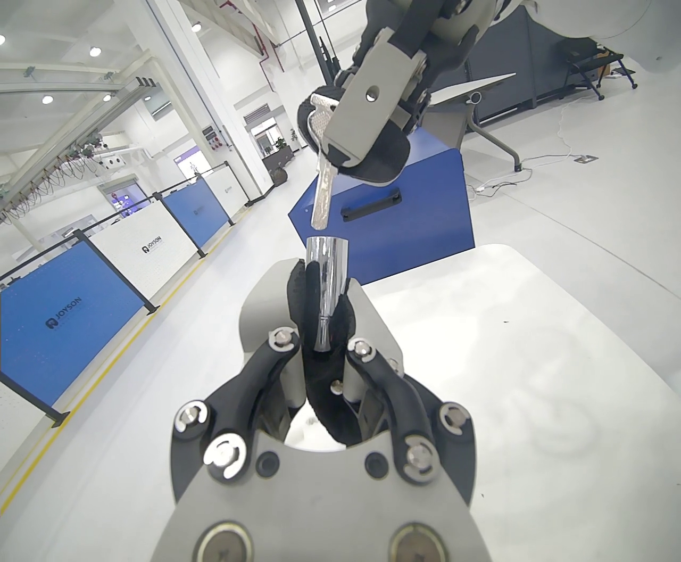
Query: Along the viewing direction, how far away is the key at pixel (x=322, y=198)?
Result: 12 centimeters
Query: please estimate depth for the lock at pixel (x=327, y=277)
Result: 11 centimeters
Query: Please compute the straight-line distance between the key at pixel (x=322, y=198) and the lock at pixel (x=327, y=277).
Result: 4 centimeters
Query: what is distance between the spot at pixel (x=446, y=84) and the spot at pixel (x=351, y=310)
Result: 448 centimeters
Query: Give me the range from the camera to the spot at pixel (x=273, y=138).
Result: 680 centimeters
